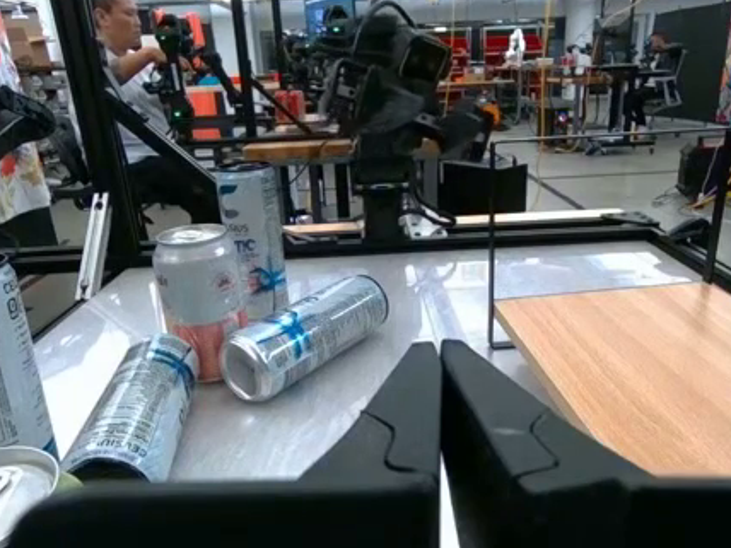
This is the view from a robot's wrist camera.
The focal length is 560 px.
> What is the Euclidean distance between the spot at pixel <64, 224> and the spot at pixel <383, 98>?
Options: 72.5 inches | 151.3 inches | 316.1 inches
151.3 inches
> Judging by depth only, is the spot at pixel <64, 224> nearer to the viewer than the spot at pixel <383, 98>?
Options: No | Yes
No
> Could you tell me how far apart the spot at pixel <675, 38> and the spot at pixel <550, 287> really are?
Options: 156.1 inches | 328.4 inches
156.1 inches
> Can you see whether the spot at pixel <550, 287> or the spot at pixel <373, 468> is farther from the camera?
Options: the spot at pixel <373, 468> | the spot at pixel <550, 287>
the spot at pixel <550, 287>
